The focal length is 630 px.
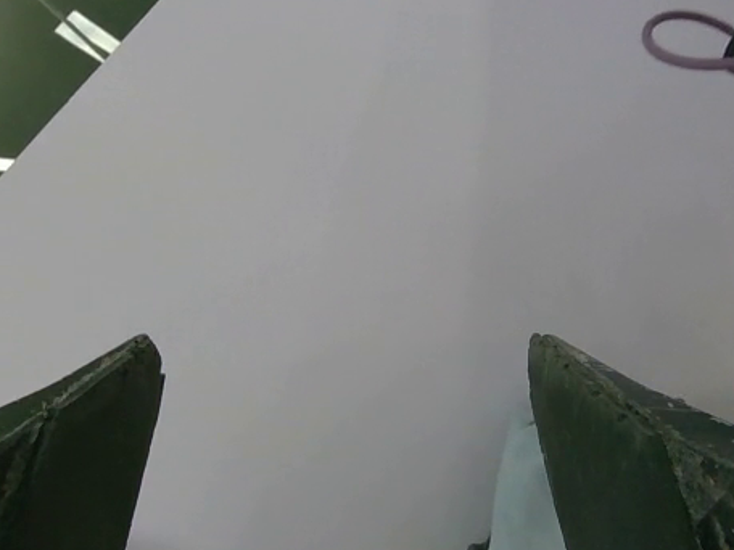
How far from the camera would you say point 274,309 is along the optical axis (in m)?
0.790

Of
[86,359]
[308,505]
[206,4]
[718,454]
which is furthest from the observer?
[308,505]

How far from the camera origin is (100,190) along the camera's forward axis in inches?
29.27

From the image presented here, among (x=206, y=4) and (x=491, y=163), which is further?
(x=491, y=163)

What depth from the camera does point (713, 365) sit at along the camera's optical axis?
0.864 m

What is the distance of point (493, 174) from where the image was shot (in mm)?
791

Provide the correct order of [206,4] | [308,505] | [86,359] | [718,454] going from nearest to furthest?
[718,454] → [206,4] → [86,359] → [308,505]

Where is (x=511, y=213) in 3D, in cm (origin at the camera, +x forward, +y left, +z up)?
(80.1, -18.1, 7.9)

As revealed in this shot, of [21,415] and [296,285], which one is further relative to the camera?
[296,285]

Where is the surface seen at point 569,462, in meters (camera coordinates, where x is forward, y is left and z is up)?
(0.122, -0.039, -0.036)

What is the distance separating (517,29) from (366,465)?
1.917ft

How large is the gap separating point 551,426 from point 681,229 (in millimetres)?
793

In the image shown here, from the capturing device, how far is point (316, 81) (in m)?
0.750

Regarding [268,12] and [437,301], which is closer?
[268,12]

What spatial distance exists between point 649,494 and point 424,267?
712 mm

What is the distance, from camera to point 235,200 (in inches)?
30.04

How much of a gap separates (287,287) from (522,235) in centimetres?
30.5

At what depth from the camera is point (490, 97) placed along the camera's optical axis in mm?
774

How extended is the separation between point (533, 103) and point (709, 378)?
445 millimetres

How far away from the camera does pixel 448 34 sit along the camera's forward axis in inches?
29.79

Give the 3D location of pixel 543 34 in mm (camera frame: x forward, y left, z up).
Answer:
(769, -214, 294)

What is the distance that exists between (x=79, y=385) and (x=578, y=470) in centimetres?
9.1

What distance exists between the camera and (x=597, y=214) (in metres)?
0.813
